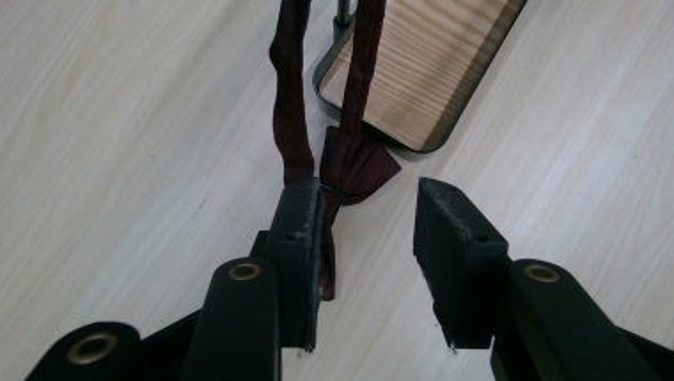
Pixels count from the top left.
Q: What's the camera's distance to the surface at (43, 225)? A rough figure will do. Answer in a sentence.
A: The depth of the surface at (43, 225) is 276 millimetres.
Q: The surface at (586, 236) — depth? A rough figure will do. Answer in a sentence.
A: Judging by eye, the surface at (586, 236) is 269 millimetres from the camera.
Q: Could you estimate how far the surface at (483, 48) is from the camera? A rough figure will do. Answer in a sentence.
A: The estimated depth of the surface at (483, 48) from the camera is 280 millimetres.
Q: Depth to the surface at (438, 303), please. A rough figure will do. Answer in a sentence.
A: From the lens, the surface at (438, 303) is about 88 millimetres away.
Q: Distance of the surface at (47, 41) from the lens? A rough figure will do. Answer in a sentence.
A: The distance between the lens and the surface at (47, 41) is 296 millimetres.
